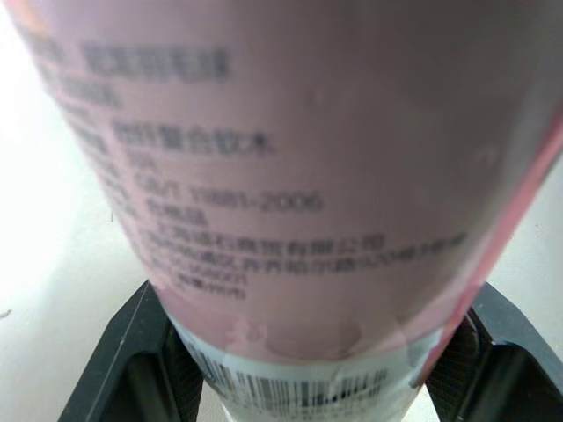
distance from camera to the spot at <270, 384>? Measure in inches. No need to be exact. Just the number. 2
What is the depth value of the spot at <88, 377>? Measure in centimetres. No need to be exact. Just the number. 6
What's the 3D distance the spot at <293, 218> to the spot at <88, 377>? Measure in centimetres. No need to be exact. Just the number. 5
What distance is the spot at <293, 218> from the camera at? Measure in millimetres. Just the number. 44
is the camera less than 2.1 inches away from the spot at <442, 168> Yes
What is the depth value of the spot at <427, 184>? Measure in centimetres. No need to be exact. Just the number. 4
